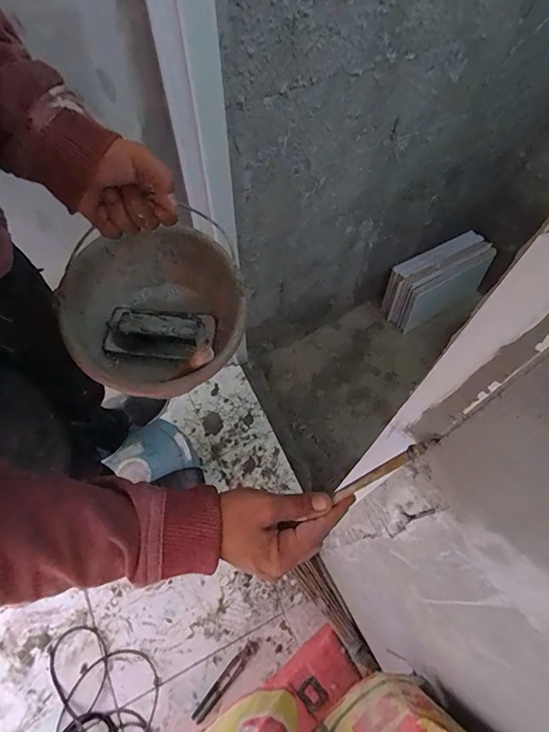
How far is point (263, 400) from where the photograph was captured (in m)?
1.610

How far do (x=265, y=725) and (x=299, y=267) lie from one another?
1.086 m

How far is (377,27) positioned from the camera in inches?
30.37

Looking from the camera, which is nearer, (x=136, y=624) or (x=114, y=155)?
(x=114, y=155)

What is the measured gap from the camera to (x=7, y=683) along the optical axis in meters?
1.146

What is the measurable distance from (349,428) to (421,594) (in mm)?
1100

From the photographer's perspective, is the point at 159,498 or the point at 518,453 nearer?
the point at 518,453

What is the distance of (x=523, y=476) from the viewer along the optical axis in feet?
0.783

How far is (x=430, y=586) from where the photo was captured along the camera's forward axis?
0.464 m

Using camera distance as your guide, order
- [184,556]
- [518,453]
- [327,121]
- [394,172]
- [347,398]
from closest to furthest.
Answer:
[518,453], [184,556], [327,121], [394,172], [347,398]

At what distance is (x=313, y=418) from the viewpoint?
160.6 centimetres

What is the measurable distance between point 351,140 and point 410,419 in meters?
0.859

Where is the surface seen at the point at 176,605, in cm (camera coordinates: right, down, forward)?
(-28.3, 69.2, 123.3)

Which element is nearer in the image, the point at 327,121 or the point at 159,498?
the point at 159,498

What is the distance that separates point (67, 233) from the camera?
2.499 ft

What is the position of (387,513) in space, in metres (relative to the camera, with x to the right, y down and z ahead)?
(0.136, 0.177, 0.509)

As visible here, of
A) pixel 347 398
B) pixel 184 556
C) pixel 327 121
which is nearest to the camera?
pixel 184 556

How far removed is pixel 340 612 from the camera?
3.482 feet

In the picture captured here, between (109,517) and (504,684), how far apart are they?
0.381 meters

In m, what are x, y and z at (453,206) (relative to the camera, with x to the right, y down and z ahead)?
(0.627, -0.561, 1.467)

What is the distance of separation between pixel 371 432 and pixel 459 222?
2.811 feet

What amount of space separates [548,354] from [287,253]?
108.2 cm

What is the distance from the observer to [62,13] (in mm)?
544
